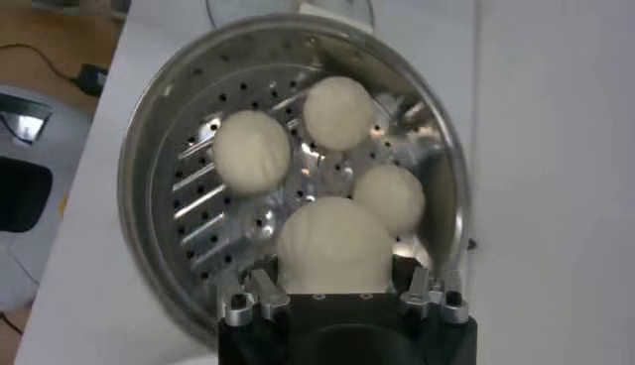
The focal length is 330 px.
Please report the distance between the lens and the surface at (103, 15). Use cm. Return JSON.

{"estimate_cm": 113.8}

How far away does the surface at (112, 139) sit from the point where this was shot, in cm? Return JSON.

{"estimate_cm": 43.6}

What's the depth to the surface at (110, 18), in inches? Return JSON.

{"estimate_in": 45.0}

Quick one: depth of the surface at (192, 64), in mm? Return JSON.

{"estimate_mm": 272}

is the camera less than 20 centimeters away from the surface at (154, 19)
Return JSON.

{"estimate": false}

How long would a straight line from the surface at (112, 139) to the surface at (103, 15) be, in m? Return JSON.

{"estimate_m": 1.011}

